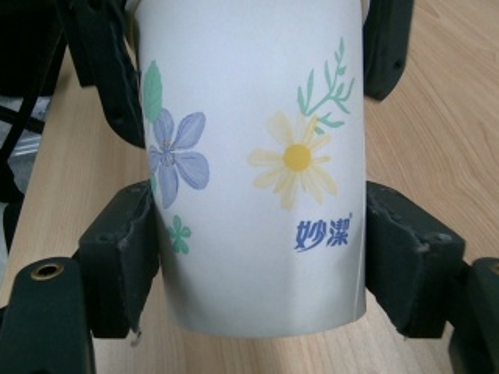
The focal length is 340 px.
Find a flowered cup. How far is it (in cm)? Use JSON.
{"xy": [251, 66], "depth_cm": 6.5}
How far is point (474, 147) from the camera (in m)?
0.24
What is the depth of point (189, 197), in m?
0.07
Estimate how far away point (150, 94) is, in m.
0.08
